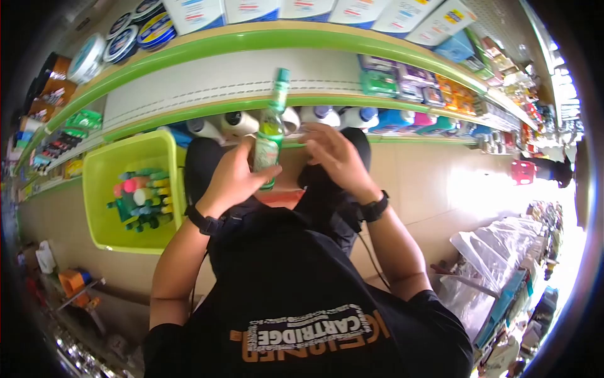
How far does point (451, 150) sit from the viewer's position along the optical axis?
4.149 ft

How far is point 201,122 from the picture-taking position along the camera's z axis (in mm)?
634

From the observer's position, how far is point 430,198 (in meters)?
1.212

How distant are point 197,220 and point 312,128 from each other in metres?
0.279

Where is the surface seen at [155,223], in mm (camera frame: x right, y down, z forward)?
(-516, 143, 569)

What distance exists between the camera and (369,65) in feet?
1.510

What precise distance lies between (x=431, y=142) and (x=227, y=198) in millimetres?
1437

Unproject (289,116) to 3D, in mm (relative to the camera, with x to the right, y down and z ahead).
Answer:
(-19, -239, 649)

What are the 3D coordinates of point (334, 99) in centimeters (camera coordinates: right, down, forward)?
(12.7, -27.5, 57.1)

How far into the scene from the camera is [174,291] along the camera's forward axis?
24.9 centimetres

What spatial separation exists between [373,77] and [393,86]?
0.258 ft

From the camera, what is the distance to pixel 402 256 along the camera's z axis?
318mm

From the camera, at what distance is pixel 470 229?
1614 millimetres

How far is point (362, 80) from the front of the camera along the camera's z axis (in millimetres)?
496

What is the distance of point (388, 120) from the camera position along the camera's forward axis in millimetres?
769
